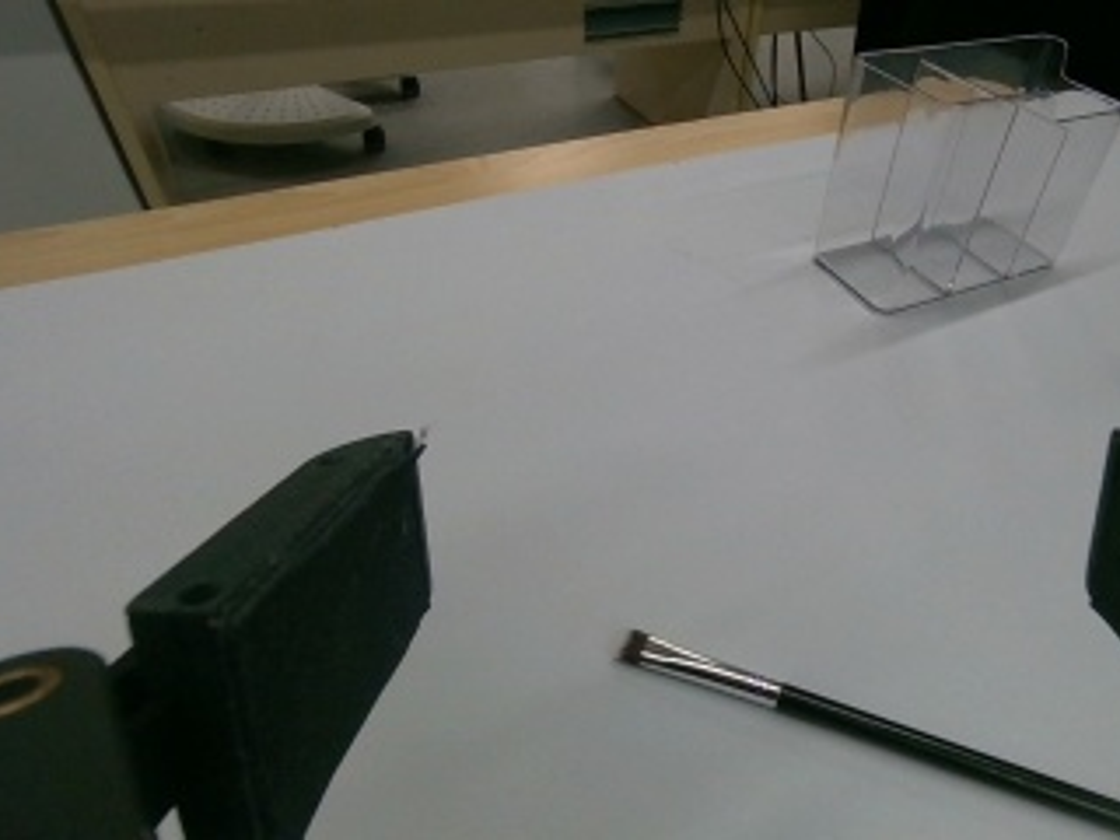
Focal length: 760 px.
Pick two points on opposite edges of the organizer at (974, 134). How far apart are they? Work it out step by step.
Real size ~ 13.3 cm
Opposite edges: (827, 187), (1102, 158)
Size in the image = sqrt((1102 - 827)**2 + (187 - 158)**2) = 277 px
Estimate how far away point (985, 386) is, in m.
0.326
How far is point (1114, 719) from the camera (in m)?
0.216
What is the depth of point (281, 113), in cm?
163.6
